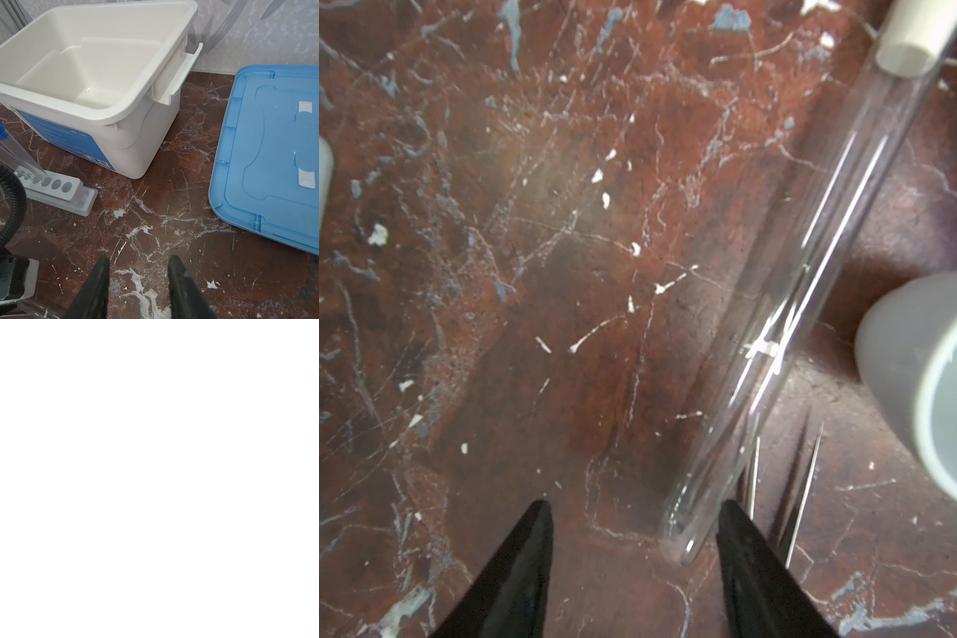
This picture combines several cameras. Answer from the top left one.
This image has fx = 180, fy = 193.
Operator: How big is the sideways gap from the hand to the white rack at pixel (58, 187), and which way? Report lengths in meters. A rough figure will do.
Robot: Roughly 0.12 meters left for the white rack at pixel (58, 187).
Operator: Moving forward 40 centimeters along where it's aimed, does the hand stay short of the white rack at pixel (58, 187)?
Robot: Nope
